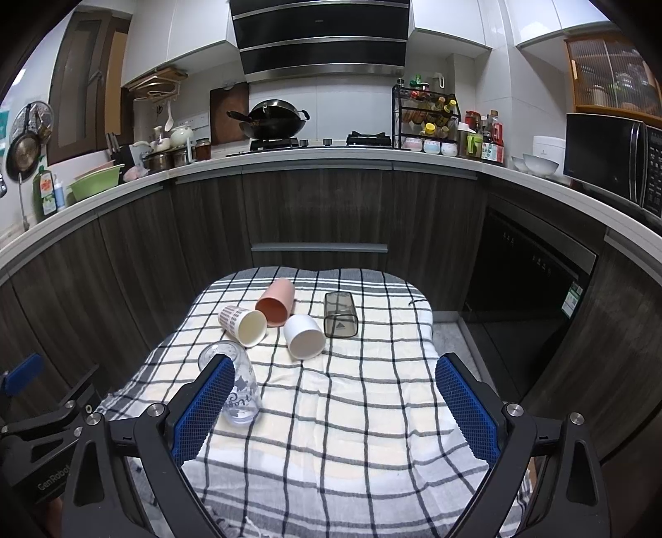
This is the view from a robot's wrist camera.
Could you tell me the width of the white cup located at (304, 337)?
About 63 millimeters.
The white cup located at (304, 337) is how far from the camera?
About 425 millimeters.
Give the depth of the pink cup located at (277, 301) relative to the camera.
About 518 millimeters.
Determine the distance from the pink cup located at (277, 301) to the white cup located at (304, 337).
About 127 millimeters.
